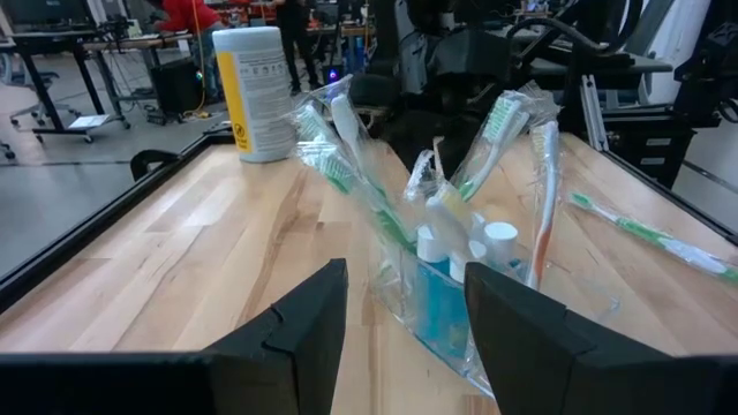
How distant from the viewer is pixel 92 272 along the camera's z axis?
39.9cm

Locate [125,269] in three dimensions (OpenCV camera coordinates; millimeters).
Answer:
(-267, 62, 401)

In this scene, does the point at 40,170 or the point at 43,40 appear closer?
the point at 40,170

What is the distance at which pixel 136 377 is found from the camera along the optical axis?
0.036 m

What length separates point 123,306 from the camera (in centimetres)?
35.3

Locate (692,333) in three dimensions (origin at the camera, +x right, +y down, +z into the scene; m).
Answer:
(0.253, 0.096, 0.292)

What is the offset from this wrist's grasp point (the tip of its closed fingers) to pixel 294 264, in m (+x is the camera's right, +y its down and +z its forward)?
(-0.091, 0.036, 0.281)

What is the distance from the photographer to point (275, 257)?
1.322 feet

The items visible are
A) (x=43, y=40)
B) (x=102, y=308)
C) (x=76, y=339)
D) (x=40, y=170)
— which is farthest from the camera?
(x=43, y=40)

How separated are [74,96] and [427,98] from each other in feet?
15.152

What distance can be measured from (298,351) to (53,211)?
266.0 cm

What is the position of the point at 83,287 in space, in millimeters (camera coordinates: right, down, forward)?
(-296, 78, 379)

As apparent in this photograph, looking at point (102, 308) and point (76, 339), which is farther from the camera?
point (102, 308)

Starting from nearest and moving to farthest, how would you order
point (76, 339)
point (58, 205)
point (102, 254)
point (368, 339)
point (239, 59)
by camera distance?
point (368, 339), point (76, 339), point (102, 254), point (239, 59), point (58, 205)

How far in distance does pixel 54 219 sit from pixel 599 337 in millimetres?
2593

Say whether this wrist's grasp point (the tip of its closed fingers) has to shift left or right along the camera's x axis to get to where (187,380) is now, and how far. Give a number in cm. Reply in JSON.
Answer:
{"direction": "left", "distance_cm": 2.8}

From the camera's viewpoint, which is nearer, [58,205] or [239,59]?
[239,59]

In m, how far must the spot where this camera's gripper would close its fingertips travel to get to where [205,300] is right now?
0.306

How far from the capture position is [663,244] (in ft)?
1.254

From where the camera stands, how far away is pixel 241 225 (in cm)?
46.0

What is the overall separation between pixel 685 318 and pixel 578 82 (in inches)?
21.06

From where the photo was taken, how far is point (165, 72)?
321.2 centimetres

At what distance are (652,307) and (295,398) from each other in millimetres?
363

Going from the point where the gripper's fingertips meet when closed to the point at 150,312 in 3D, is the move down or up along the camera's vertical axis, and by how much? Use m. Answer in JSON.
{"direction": "down", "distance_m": 0.075}

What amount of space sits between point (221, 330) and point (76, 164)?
9.767 ft

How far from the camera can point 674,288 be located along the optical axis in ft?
1.097

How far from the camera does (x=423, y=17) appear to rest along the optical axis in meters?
0.282
